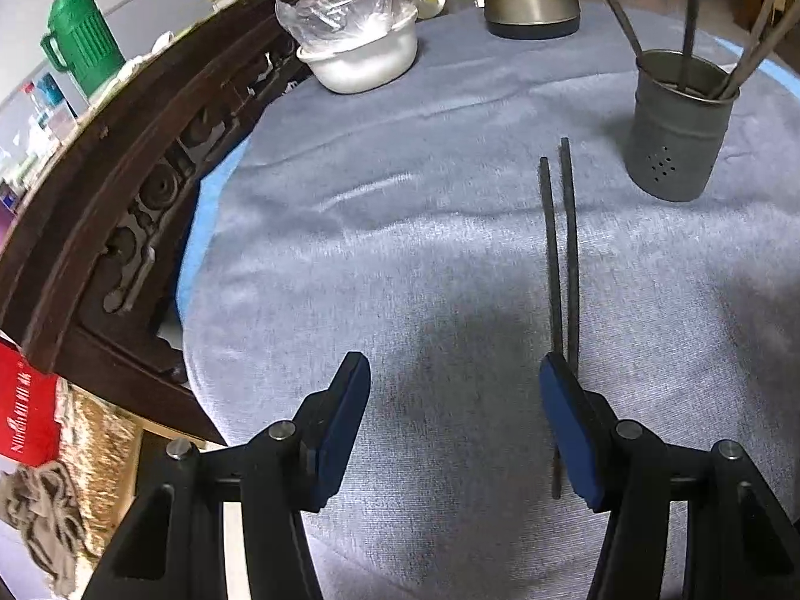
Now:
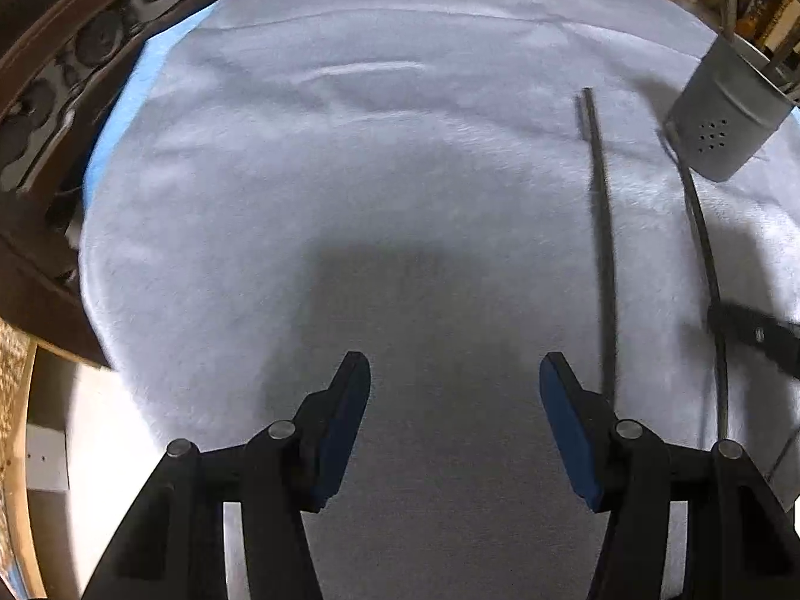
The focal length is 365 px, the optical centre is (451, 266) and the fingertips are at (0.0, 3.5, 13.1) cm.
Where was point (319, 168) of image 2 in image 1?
[341, 279]
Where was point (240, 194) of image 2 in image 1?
[290, 305]
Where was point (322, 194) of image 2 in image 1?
[345, 299]
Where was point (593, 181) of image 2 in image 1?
[547, 245]
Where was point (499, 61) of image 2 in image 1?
[470, 153]
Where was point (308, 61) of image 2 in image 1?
[324, 191]
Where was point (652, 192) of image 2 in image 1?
[608, 237]
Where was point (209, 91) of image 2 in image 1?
[257, 227]
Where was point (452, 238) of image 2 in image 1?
[436, 318]
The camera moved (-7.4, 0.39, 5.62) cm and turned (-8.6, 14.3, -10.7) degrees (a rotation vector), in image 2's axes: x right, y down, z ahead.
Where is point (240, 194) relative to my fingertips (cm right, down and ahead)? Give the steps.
Same point in image 1: (290, 305)
Lens distortion: too large to triangulate
Depth by eye: about 17.3 cm
Right of the camera: about -11.6 cm
Down from the camera: about -4.0 cm
From the fingertips = (right, down, depth) - fingertips = (-11.6, -4.0, 17.3) - (0.0, 3.5, 13.1) = (-11.6, -7.5, 4.2) cm
Between the fingers? no
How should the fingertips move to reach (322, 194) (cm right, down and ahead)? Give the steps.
Same point in image 1: (345, 299)
Lens distortion: small
Corrected for the turn = (345, 299) rotated by (8.6, -14.3, 10.7) degrees = (237, 213)
Shift in x = 237 - 322 = -85 px
Pixels from centre = 237 - 451 = -214 px
Depth = (focal length * move right - pixels from centre * move ahead) / shift = (365 * (-7.4) - (-214) * 5.62) / (-85) = (-2701 - (-1202.68)) / (-85) = -1498.32 / (-85) = 17.6 cm
Right of the camera: about -6.6 cm
Down from the camera: about -3.7 cm
From the fingertips = (right, down, depth) - fingertips = (-6.6, -3.7, 17.6) - (0.0, 3.5, 13.1) = (-6.6, -7.2, 4.5) cm
Between the fingers? no
